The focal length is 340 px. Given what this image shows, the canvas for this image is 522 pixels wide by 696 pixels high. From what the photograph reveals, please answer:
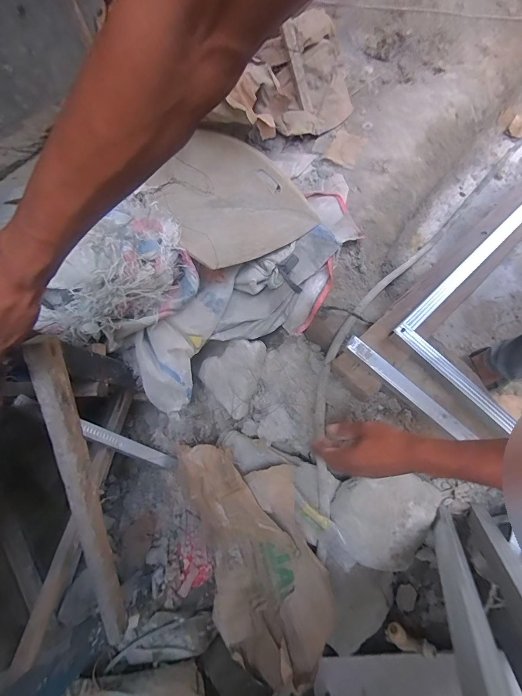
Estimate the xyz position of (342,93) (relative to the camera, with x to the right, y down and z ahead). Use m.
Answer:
(0.262, -0.813, 1.070)

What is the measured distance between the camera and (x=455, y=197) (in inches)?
45.79

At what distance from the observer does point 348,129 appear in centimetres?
105.0

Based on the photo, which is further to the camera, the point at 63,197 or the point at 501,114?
the point at 501,114

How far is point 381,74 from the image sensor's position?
1144mm

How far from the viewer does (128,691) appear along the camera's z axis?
0.704m

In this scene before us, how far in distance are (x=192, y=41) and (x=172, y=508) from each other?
0.878 meters

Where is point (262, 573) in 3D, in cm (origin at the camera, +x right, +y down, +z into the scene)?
(0.4, 44.5, 68.7)

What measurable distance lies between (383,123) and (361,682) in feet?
4.597

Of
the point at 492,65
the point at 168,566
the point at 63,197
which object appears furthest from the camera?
the point at 492,65

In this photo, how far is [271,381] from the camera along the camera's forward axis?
80.4 centimetres

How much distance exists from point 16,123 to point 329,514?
1326 millimetres

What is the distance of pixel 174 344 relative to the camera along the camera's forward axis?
66.2cm

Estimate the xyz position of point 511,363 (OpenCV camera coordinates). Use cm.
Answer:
(59.3, 3.6, 79.0)

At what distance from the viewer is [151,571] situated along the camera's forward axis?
828 mm

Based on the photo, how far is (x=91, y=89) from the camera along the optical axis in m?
0.219

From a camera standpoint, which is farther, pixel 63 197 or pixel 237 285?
pixel 237 285

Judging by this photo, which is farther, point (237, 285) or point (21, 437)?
point (21, 437)

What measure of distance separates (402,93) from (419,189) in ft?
1.209

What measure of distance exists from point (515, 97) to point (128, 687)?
211.2 cm

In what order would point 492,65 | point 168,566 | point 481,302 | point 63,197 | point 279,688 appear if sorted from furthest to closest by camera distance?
point 492,65
point 481,302
point 168,566
point 279,688
point 63,197

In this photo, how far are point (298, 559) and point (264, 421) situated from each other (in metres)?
0.269

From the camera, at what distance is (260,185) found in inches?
36.66
